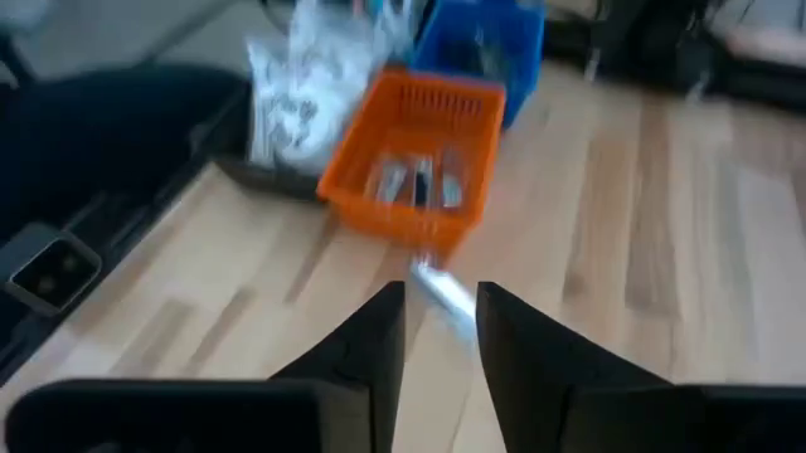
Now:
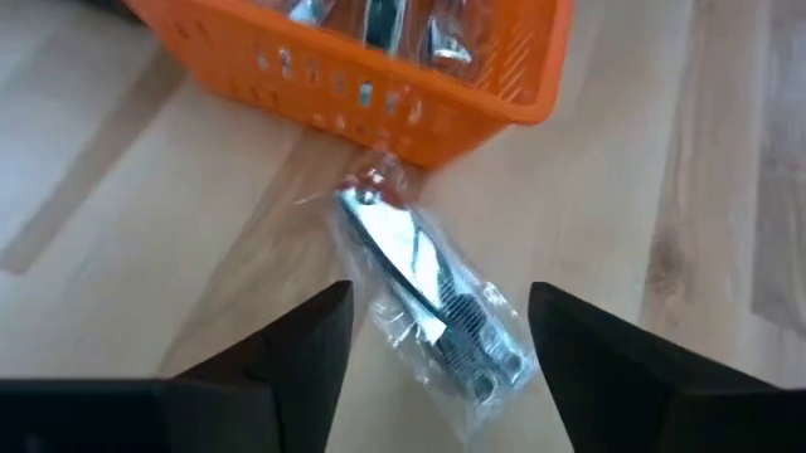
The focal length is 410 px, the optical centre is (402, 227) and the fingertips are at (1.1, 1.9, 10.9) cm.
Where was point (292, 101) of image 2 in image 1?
[385, 232]
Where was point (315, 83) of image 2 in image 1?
[395, 225]
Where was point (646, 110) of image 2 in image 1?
[557, 208]
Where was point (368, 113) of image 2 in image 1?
[416, 235]
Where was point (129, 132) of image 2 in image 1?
[319, 251]
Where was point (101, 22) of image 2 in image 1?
[307, 208]
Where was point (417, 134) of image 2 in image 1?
[436, 239]
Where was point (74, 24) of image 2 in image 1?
[295, 211]
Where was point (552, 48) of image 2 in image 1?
[481, 194]
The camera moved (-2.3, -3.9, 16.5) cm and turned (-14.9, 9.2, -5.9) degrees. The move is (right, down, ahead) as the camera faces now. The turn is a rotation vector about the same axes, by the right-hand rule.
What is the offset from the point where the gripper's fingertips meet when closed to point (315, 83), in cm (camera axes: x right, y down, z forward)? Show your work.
Match in image 1: (395, 225)
Lens distortion: small, but the point shifts too little to triangulate reliably
Estimated depth ≈ 10.5 cm
Right of the camera = (x − centre x) × depth ÷ focal length = (315 − 402) × 10.5 ÷ 410 = -2.2 cm
Down from the camera = (y − centre y) × depth ÷ focal length = (83 − 227) × 10.5 ÷ 410 = -3.7 cm
Offset = (right, down, depth) − fingertips = (-2.2, -3.7, 10.5) − (1.1, 1.9, 10.9) = (-3.3, -5.6, -0.4) cm
Between the fingers? no
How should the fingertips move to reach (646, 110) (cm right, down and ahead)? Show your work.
Match in image 1: (557, 208)
Lens distortion: small
Corrected for the turn = (557, 208) rotated by (14.9, -9.2, 5.9) degrees = (497, 114)
Shift in x = 497 − 646 = -149 px
Pixels from centre = 497 − 402 = 95 px
Depth = (focal length × move right − pixels from centre × move ahead) ÷ shift = (410 × (-2.3) − 95 × 16.5) ÷ (-149) = (-943 − 1567.5) ÷ (-149) = -2510.5 ÷ (-149) = 16.8 cm
Right of the camera = (x − centre x) × depth ÷ focal length = (646 − 402) × 16.8 ÷ 410 = 10.0 cm
Down from the camera = (y − centre y) × depth ÷ focal length = (110 − 227) × 16.8 ÷ 410 = -4.8 cm
Offset = (right, down, depth) − fingertips = (10.0, -4.8, 16.8) − (1.1, 1.9, 10.9) = (8.9, -6.7, 5.9) cm
Between the fingers? no
